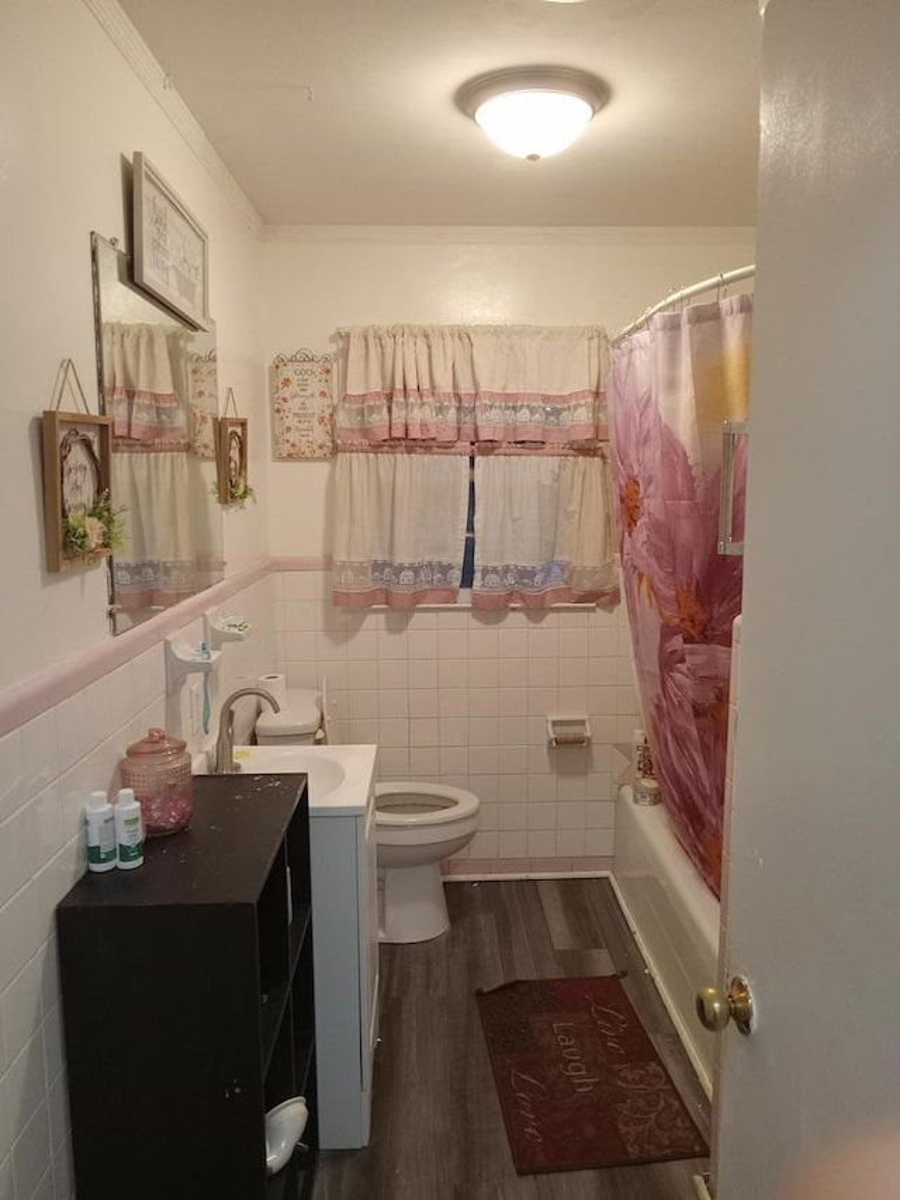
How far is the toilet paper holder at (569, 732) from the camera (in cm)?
346.3
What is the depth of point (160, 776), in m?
1.639
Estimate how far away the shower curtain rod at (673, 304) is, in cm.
215.9
